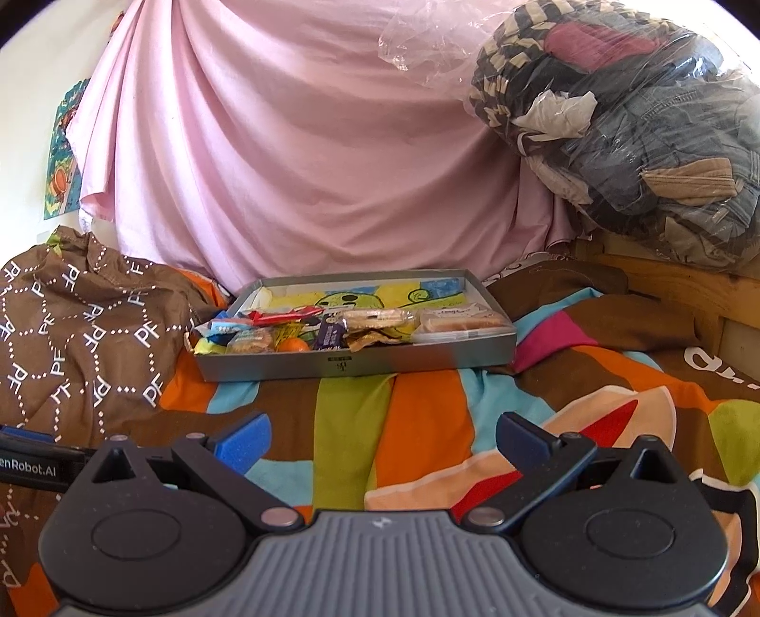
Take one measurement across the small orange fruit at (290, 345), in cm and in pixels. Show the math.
Actual span: about 3.2 cm
Edges: (278, 345), (308, 345)
Span in pixels = 308 - 278 = 30 px
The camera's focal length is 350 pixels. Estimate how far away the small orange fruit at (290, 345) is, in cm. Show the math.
Depth = focal length * actual span / span in pixels = 350 * 3.2 / 30 = 37.3 cm
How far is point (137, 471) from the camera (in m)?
0.06
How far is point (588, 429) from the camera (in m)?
0.23
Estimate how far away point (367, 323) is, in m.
0.37
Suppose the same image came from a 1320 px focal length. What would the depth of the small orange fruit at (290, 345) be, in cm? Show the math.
Depth = focal length * actual span / span in pixels = 1320 * 3.2 / 30 = 140.8 cm
